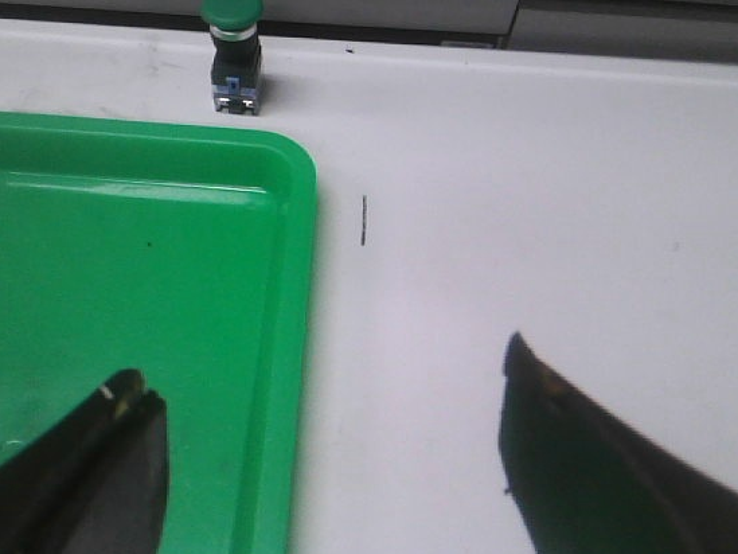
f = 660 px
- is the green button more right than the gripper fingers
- No
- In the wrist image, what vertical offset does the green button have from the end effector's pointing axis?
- 0.056 meters up
